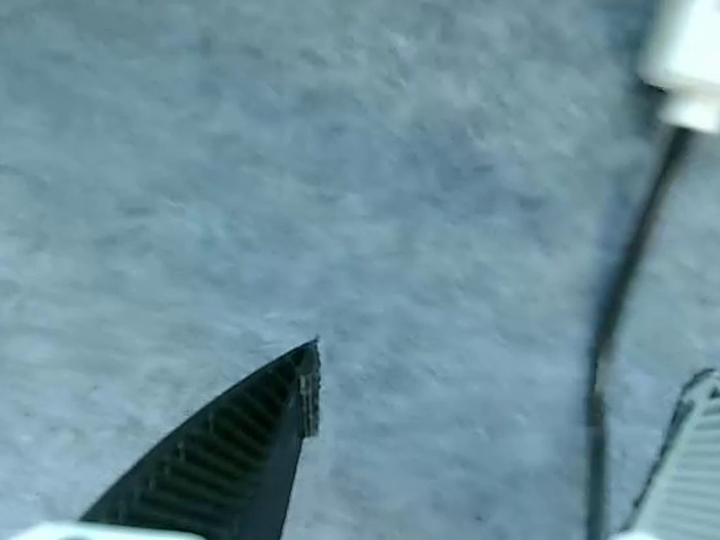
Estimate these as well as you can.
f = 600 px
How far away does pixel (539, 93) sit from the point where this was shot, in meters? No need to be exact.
0.15 m

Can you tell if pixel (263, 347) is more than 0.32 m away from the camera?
No

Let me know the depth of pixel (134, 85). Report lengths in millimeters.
167 mm

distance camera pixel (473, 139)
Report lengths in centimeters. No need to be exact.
16 cm

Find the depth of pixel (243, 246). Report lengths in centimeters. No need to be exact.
17 cm

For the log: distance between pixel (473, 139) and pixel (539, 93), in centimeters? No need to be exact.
2 cm

